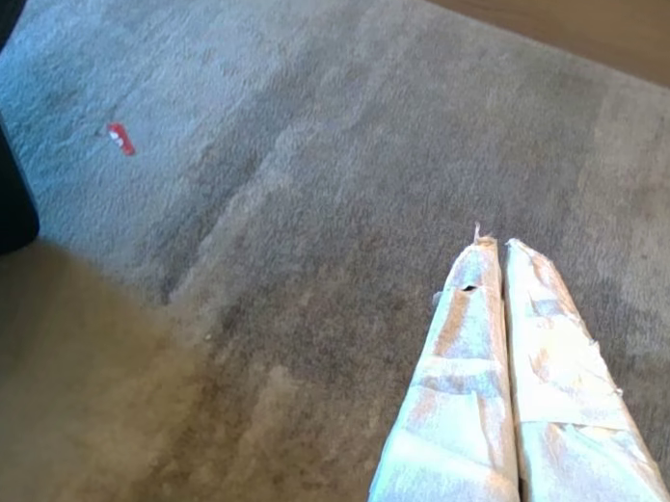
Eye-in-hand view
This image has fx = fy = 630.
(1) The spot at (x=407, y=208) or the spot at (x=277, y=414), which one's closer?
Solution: The spot at (x=277, y=414).
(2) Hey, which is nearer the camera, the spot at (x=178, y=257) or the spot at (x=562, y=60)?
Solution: The spot at (x=178, y=257).
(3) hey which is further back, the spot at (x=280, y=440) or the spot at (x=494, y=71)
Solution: The spot at (x=494, y=71).
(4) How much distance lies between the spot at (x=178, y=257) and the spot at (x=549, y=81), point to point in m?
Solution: 0.669m.
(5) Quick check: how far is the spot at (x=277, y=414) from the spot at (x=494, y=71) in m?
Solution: 0.684m.
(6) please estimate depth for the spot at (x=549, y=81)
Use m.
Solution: 1.043m.
